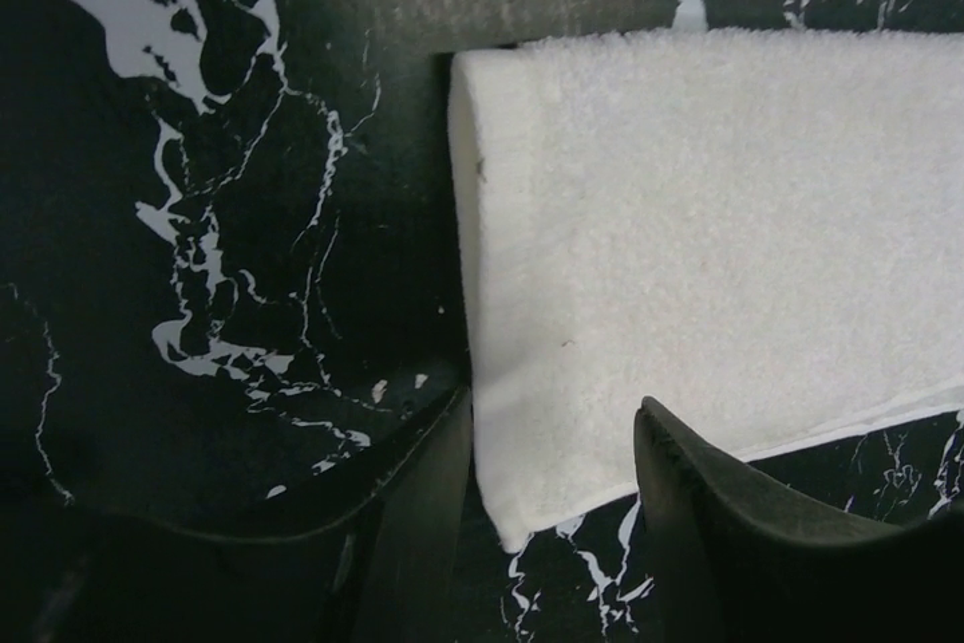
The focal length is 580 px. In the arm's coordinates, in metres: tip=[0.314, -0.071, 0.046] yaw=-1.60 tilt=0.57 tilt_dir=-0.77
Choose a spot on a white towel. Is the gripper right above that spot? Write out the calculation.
White towel: at (798, 224)
Going straight down, the gripper lands at: (523, 365)
Gap right in the image ≈ 0.097 m
Gap up in the image ≈ 0.029 m
Image right, in the arm's axes = (cos(yaw), sin(yaw)) = (cos(-1.60), sin(-1.60)) = (-0.029, -1.000)
Image up, in the arm's axes = (-sin(yaw), cos(yaw)) = (1.000, -0.029)
Move = gap right × image right + gap up × image up = 0.097 × (-0.029, -1.000) + 0.029 × (1.000, -0.029) = (0.026, -0.098) m
New position = tip + move = (0.314, -0.071) + (0.026, -0.098) = (0.340, -0.169) m
Distance to move = √(0.026² + (-0.098)²) = 0.101 m
Lined up (within 0.02 m)? 0.101 ≥ 0.02, so no
